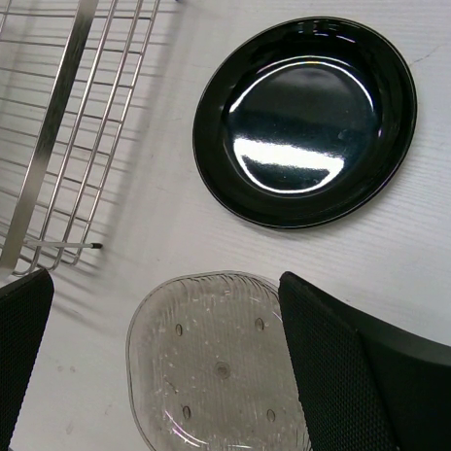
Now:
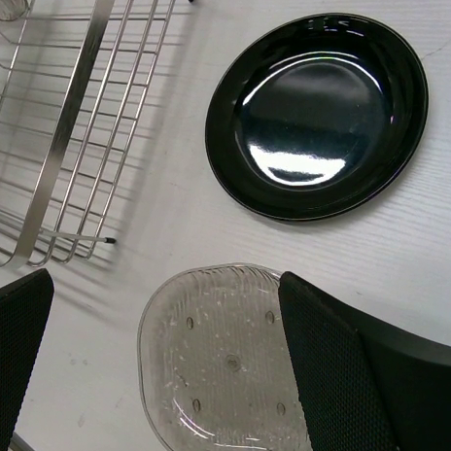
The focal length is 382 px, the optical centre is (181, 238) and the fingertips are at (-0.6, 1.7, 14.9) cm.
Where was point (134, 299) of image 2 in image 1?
[122, 306]
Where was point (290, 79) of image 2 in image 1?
[278, 83]
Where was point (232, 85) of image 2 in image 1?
[220, 89]
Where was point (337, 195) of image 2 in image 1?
[326, 204]
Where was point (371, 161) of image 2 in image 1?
[360, 170]
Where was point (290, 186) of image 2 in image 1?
[278, 193]
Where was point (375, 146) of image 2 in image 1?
[364, 154]
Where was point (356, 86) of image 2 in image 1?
[344, 92]
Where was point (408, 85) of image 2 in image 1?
[397, 93]
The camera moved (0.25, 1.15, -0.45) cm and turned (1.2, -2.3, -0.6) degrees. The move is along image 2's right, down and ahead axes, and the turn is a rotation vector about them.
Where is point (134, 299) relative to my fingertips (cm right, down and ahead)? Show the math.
In image 1: (122, 306)
Lens distortion: small
Corrected for the turn = (122, 306) rotated by (-1.2, 2.3, 0.6) degrees = (137, 313)
Disparity in y = 313 − 299 = 14 px
Pixels from centre = 313 − 238 = 75 px
Depth = (focal length × move down − pixels from centre × move ahead) ÷ disparity = (382 × 1.15 − 75 × (-0.45)) ÷ 14 = (439.3 − (-33.75)) ÷ 14 = 473.05 ÷ 14 = 33.8 cm
Right of the camera = (x − centre x) × depth ÷ focal length = (134 − 181) × 33.8 ÷ 382 = -4.2 cm
Down from the camera = (y − centre y) × depth ÷ focal length = (299 − 238) × 33.8 ÷ 382 = 5.4 cm
Offset = (right, down, depth) − fingertips = (-4.2, 5.4, 33.8) − (-0.6, 1.7, 14.9) = (-3.6, 3.7, 18.9) cm
Is that point where the fingertips would close? no
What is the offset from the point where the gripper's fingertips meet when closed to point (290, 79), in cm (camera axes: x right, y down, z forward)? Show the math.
In image 1: (278, 83)
Lens distortion: small
Corrected for the turn = (278, 83) rotated by (-1.2, 2.3, 0.6) degrees = (295, 92)
Disparity in y = 92 − 79 = 13 px
Pixels from centre = 92 − 238 = -146 px
Depth = (focal length × move down − pixels from centre × move ahead) ÷ disparity = (382 × 1.15 − (-146) × (-0.45)) ÷ 13 = (439.3 − 65.7) ÷ 13 = 373.6 ÷ 13 = 28.7 cm
Right of the camera ≈ 8.3 cm
Down from the camera ≈ -12.1 cm
Offset = (right, down, depth) − fingertips = (8.3, -12.1, 28.7) − (-0.6, 1.7, 14.9) = (8.9, -13.8, 13.8) cm
Is that point where the fingertips would close? no
